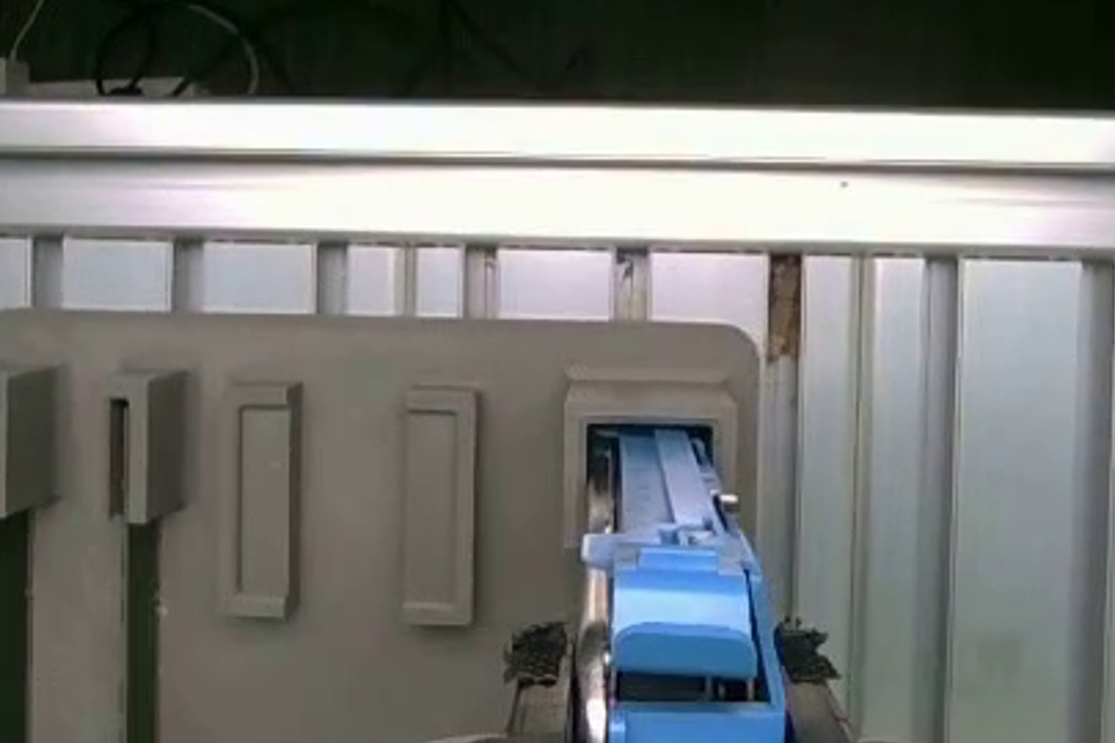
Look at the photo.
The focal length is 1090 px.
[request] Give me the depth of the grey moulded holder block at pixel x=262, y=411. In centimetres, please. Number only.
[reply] 27.6
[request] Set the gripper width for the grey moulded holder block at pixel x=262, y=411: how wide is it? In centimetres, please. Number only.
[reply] 2.0
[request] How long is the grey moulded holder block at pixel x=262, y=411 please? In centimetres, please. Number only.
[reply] 5.9
